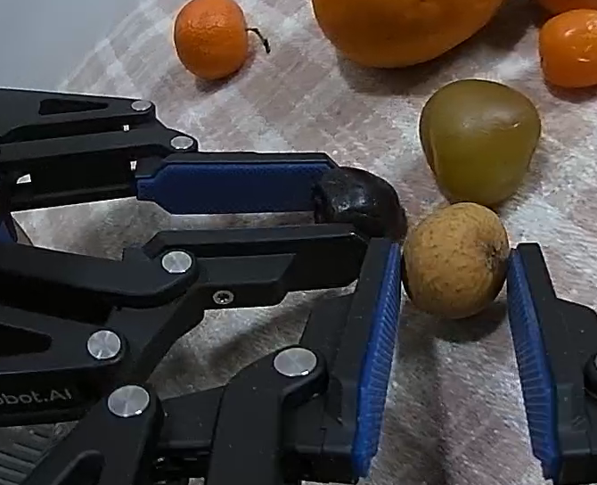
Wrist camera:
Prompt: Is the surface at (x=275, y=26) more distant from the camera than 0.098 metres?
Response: Yes.

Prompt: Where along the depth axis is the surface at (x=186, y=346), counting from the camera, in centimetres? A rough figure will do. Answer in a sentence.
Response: In camera coordinates, the surface at (x=186, y=346) has a depth of 18 centimetres.

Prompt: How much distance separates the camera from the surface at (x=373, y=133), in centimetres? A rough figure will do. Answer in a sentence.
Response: Along the camera's viewing axis, the surface at (x=373, y=133) is 18 centimetres out.

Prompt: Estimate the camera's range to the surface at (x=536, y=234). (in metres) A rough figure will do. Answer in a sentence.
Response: The surface at (x=536, y=234) has a depth from the camera of 0.13 metres.

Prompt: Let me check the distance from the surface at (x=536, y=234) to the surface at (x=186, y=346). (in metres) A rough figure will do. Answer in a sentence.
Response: The vector from the surface at (x=536, y=234) to the surface at (x=186, y=346) has a length of 0.11 metres.

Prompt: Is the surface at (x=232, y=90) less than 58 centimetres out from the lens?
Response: Yes.

